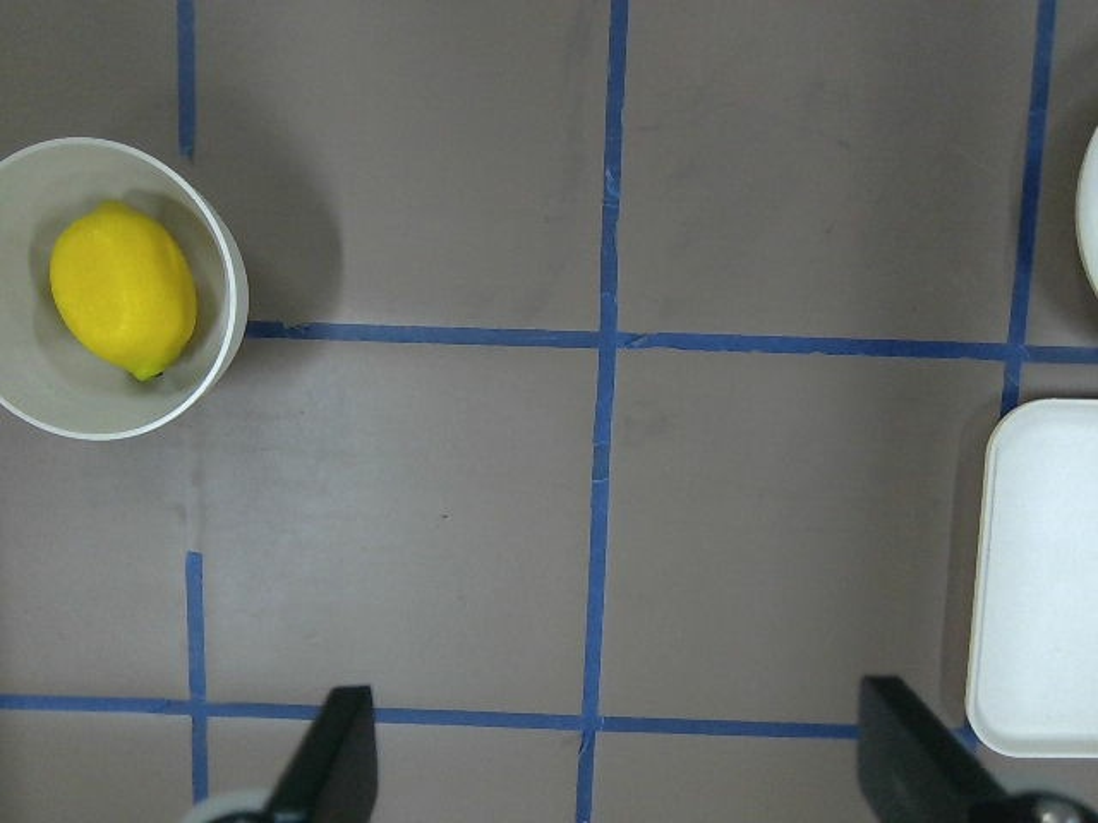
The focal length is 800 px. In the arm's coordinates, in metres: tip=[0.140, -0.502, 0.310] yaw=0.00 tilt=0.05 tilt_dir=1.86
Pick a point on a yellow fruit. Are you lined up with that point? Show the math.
Yellow fruit: pixel (120, 273)
Where the gripper would land: (582, 474)
Offset right in the image ~ -0.239 m
Offset up in the image ~ 0.118 m
Image right, in the arm's axes = (cos(yaw), sin(yaw)) = (cos(0.00), sin(0.00)) = (1.000, 0.000)
Image up, in the arm's axes = (-sin(yaw), cos(yaw)) = (0.000, 1.000)
Move = offset right * image right + offset up * image up = -0.239 * (1.000, 0.000) + 0.118 * (0.000, 1.000) = (-0.239, 0.118) m
New position = tip + move = (0.140, -0.502) + (-0.239, 0.118) = (-0.099, -0.384) m
Length of the move = sqrt((-0.239)**2 + 0.118**2) = 0.267 m
Lined up (within 0.02 m)? 0.267 >= 0.02, so no
